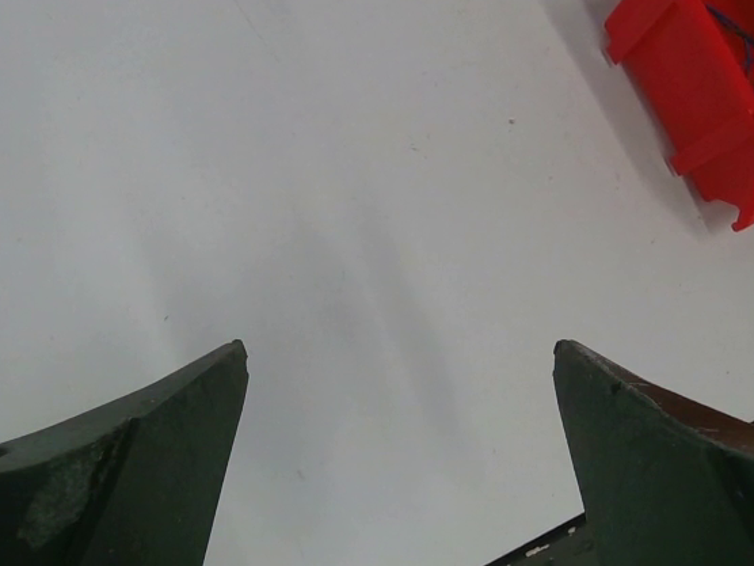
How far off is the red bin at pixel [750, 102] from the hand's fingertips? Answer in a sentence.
From the end effector fingertips to the red bin it is 26.7 centimeters.
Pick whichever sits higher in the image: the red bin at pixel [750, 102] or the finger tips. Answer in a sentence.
In the image, the red bin at pixel [750, 102] appears higher than the finger tips.
